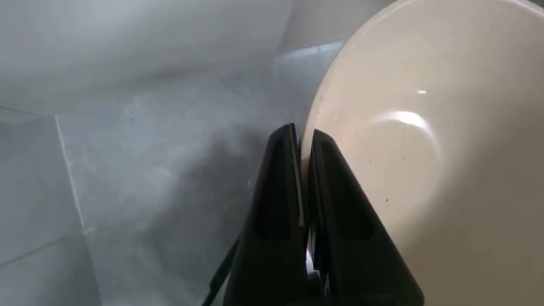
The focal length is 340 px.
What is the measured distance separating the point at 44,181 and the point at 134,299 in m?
0.292

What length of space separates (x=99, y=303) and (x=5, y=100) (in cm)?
42.5

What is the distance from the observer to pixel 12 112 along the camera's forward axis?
483 millimetres

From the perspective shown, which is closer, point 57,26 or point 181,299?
point 57,26

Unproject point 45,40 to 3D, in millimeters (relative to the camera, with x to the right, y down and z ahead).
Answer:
(-210, -104, 312)

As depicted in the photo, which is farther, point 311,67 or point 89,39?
point 311,67

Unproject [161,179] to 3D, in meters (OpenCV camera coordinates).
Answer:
(-0.218, 0.052, 0.667)

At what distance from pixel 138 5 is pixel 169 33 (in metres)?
0.073

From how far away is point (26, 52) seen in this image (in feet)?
1.064

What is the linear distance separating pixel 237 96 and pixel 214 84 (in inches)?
2.08

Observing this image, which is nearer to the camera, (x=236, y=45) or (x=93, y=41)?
(x=93, y=41)

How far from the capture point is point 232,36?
1.395ft

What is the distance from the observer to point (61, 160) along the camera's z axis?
623 mm

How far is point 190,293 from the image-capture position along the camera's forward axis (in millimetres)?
691

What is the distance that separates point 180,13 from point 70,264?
497 millimetres

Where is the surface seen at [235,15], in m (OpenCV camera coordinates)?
(-0.040, -0.150, 0.369)

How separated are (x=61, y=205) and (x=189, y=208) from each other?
0.224 metres

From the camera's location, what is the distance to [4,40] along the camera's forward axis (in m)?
0.294

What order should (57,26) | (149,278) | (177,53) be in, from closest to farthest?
(57,26) → (177,53) → (149,278)

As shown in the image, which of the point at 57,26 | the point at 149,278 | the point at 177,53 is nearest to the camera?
the point at 57,26

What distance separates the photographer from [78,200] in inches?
25.29

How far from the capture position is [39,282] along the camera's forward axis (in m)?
0.503

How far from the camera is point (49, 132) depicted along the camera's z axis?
23.94 inches
